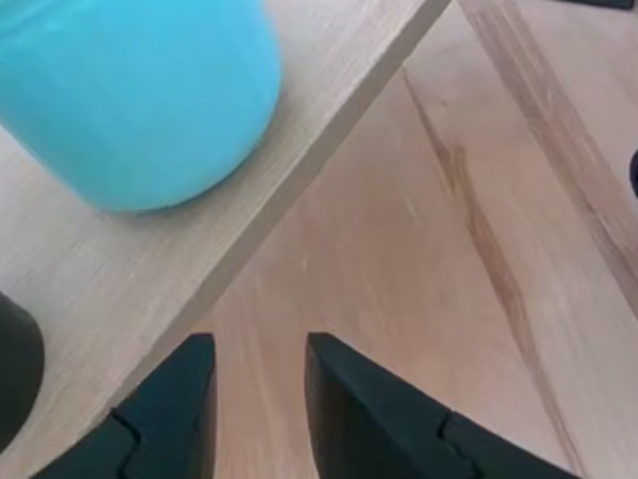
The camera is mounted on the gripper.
how far apart the spot at (466, 64) and the spot at (534, 307)
Give it in inches. A rough figure will do. Tell me briefly.
Roughly 6 inches.
Identify whichever of the spot at (534, 307) and the spot at (466, 64) lies farther from the camera. Answer in a sentence.
The spot at (466, 64) is further away.
I'd like the distance from the camera to the spot at (204, 452). Give it in inches. A rough figure will do. Answer in a sentence.
It's 3 inches away.
Estimate depth: the spot at (47, 373). Give it in inches. A rough figure will do. Tell me briefly.
Maybe 7 inches.
Camera distance of the spot at (328, 175) in inches? A rough figure will do. Tell me briefly.
Roughly 15 inches.
What is the distance between the camera and the spot at (402, 342) in inches? A rough figure will do. Tell me briefly.
12 inches or so.
